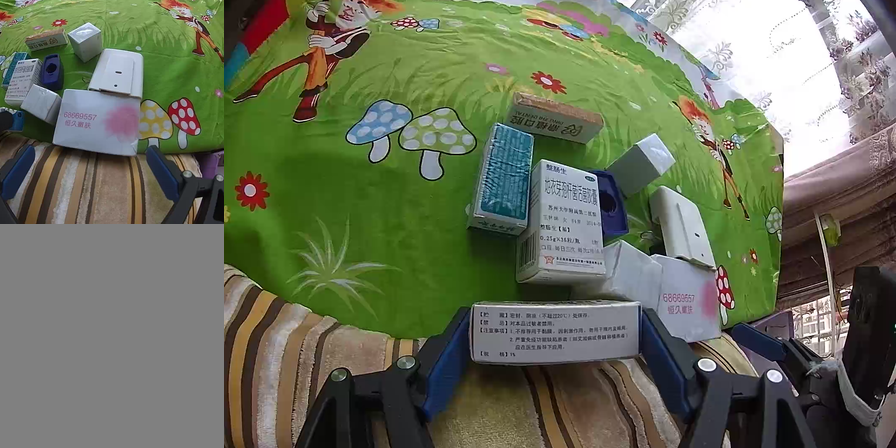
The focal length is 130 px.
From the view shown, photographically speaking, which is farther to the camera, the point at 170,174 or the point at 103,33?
the point at 103,33

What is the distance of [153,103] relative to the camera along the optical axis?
178 millimetres

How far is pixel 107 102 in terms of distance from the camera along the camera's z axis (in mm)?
141

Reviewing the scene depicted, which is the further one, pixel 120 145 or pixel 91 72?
pixel 91 72

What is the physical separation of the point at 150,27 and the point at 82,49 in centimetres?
16.0

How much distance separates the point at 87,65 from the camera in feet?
0.65

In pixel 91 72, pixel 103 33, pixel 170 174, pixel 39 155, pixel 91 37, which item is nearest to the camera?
pixel 170 174

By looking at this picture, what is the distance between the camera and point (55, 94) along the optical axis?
13.6 cm

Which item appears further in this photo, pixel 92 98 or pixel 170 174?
pixel 92 98

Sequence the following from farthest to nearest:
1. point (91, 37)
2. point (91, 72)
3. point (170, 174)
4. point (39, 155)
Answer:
point (91, 72), point (91, 37), point (39, 155), point (170, 174)

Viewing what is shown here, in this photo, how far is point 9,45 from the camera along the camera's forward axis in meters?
0.22

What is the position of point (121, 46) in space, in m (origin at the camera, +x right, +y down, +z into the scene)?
(0.020, -0.110, 0.208)

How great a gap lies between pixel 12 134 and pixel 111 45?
209 millimetres

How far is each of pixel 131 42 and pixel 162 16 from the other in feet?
0.47

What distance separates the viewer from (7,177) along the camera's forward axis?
56 mm

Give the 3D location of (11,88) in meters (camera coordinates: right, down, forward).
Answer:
(-0.136, -0.031, 0.142)

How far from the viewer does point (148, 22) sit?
23.1cm

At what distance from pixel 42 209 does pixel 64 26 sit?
0.31 m

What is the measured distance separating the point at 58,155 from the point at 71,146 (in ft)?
0.07

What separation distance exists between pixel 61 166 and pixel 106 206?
0.06 meters

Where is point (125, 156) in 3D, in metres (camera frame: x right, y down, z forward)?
(0.016, 0.051, 0.147)

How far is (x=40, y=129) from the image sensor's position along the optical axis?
0.17m

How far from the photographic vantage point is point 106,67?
15.8 centimetres
